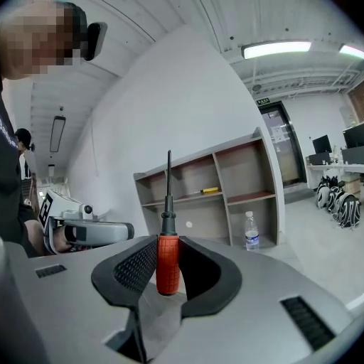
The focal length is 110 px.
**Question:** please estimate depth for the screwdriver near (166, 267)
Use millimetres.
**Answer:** 93mm

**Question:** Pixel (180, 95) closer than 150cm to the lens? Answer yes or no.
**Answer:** yes

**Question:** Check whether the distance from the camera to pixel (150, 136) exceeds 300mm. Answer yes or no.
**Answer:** yes

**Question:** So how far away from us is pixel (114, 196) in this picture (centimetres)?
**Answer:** 112.2cm

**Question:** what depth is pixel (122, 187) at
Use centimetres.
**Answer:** 103.2cm

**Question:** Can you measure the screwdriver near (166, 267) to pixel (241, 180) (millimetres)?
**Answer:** 626mm

